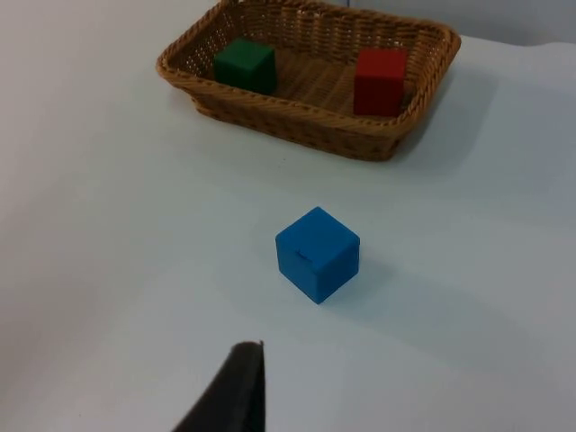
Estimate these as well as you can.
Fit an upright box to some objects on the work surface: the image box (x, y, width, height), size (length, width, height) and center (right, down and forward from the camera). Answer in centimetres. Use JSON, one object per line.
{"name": "blue cube", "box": [275, 207, 85, 97], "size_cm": [5.2, 5.2, 4.8], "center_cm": [2.5, 3.6, 45.6]}

